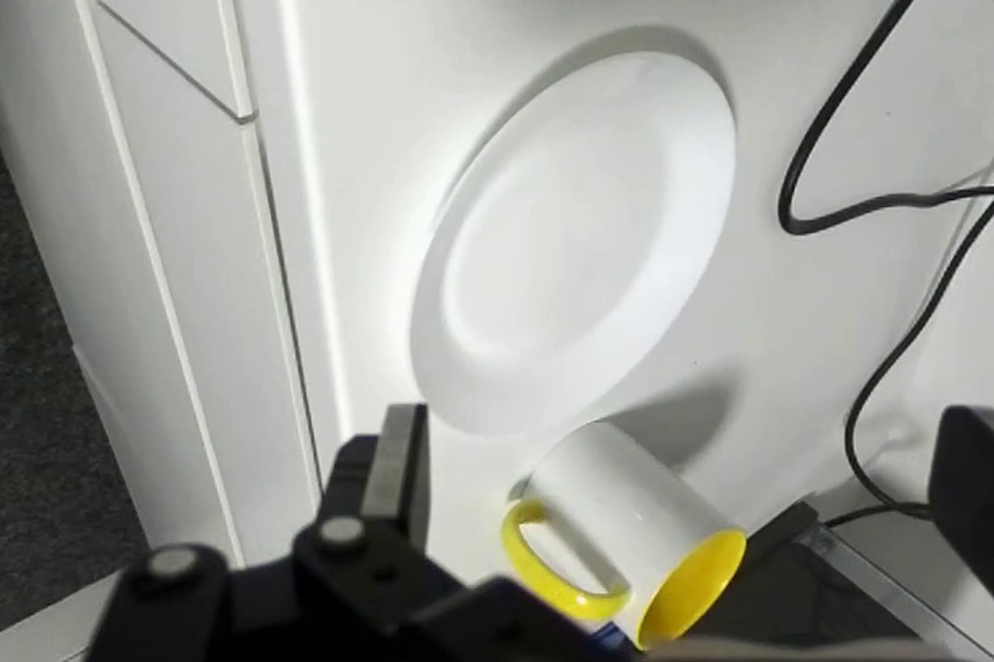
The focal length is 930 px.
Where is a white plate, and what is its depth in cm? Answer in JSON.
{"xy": [589, 199], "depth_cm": 40.6}
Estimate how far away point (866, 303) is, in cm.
68.1
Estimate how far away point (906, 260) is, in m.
0.684
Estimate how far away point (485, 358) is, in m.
0.426
